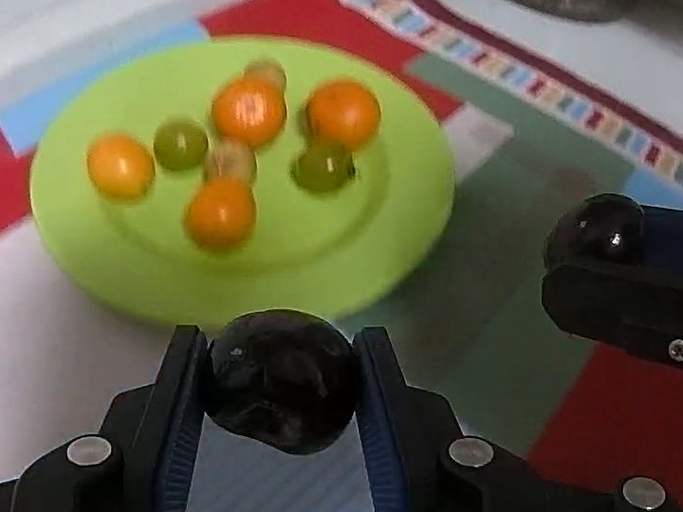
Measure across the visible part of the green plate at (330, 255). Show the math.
Physical span ≈ 20.8 cm
Edges: (32, 198), (451, 164)
Span in the image = √((451 - 32)² + (198 - 164)²) = 420 px
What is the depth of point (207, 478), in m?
0.192
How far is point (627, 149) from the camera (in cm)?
33.1
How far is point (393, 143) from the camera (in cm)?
30.6
